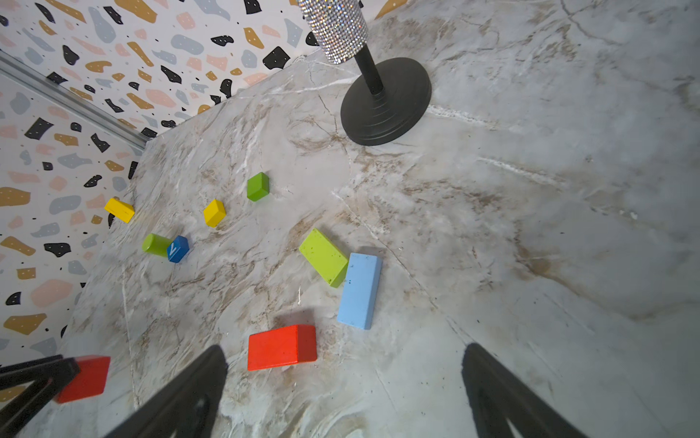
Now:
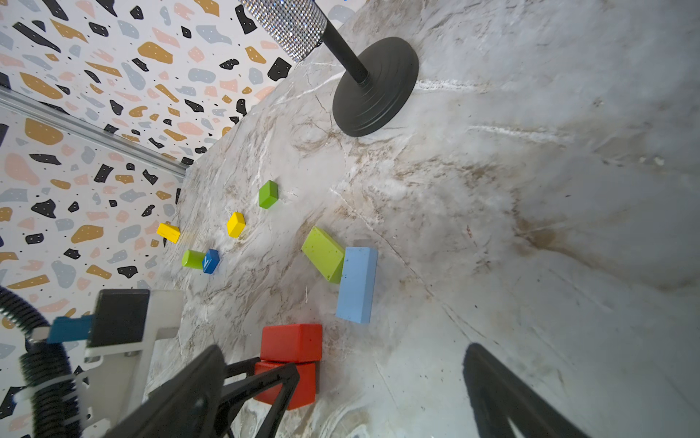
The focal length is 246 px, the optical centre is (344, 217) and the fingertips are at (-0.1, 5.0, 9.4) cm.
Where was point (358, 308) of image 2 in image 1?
[363, 315]
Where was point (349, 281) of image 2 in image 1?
[354, 287]
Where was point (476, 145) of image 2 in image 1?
[484, 175]
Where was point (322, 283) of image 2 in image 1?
[319, 286]
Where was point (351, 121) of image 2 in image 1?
[360, 129]
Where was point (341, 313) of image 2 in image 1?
[344, 318]
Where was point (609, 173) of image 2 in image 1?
[596, 219]
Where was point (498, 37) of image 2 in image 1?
[508, 83]
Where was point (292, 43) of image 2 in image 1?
[335, 45]
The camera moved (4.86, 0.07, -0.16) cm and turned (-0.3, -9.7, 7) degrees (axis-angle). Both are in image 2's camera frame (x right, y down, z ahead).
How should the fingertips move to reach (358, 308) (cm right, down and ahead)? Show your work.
In image 1: (363, 315)
Lens distortion: small
Without the rotation = (363, 315) rotated by (0.3, 9.7, -7) degrees = (418, 311)
Shift in x = 418 - 358 = 60 px
Pixels from centre = 418 - 344 = 74 px
Depth = (focal length * move right - pixels from centre * move ahead) / shift = (246 * 4.86 - 74 * (-0.16)) / 60 = (1195.56 - (-11.84)) / 60 = 1207.4 / 60 = 20.1 cm
Right of the camera ~ 1.2 cm
Down from the camera ~ 7.1 cm
From the fingertips = (right, down, depth) - fingertips = (1.2, 7.1, 20.1) - (-0.1, 5.0, 9.4) = (1.3, 2.1, 10.7) cm
Between the fingers? no
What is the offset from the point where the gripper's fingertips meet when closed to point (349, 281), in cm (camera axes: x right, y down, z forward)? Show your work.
In image 1: (354, 287)
Lens distortion: small
Without the rotation = (354, 287) rotated by (0.3, 9.7, -7) degrees = (405, 283)
Shift in x = 405 - 349 = 56 px
Pixels from centre = 405 - 344 = 61 px
Depth = (focal length * move right - pixels from centre * move ahead) / shift = (246 * 4.86 - 61 * (-0.16)) / 56 = (1195.56 - (-9.76)) / 56 = 1205.32 / 56 = 21.5 cm
Right of the camera ~ 0.5 cm
Down from the camera ~ 5.3 cm
From the fingertips = (right, down, depth) - fingertips = (0.5, 5.3, 21.5) - (-0.1, 5.0, 9.4) = (0.6, 0.3, 12.1) cm
Between the fingers? no
